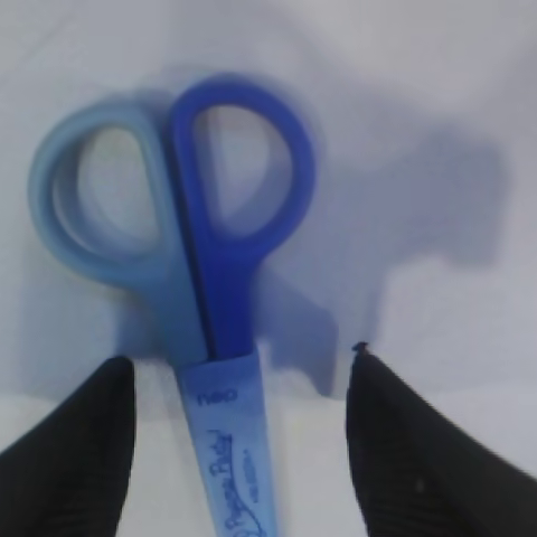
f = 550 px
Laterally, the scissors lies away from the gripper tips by 10 millimetres to the left.
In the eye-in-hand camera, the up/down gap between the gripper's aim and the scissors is 28 millimetres up.
